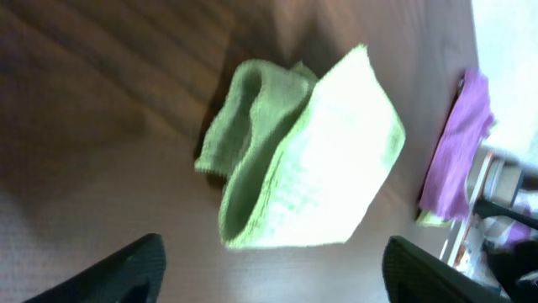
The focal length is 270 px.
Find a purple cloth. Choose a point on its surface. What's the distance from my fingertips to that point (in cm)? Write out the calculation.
Where the fingertips would meet: pixel (268, 248), depth ≈ 9.5 cm
Purple cloth: pixel (443, 199), depth ≈ 54.1 cm
Forward = object depth - fingertip depth = 54.1 - 9.5 = 44.6 cm
Right of the fingertips ≈ 34.6 cm
Down from the fingertips ≈ 6.0 cm
Total distance = sqrt(forward^2 + right^2 + down^2) = sqrt(44.6^2 + 34.6^2 + 6.0^2) = 56.8 cm
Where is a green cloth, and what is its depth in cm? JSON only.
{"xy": [303, 158], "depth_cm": 15.2}
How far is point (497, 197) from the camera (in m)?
1.196
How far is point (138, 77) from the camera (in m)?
0.118
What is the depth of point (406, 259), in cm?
7.7
